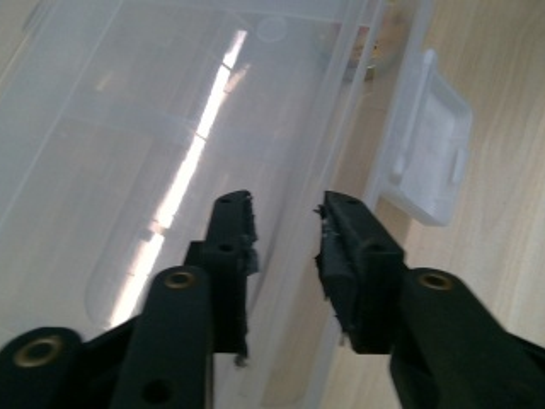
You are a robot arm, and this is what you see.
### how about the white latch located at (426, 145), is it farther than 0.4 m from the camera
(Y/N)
N

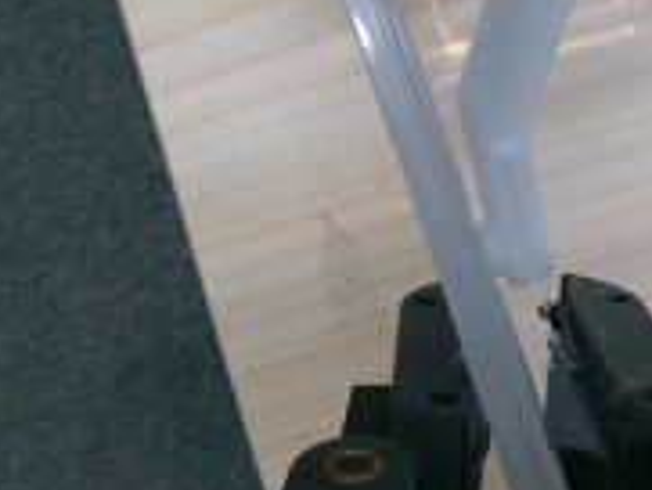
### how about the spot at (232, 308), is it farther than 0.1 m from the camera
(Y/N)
Y

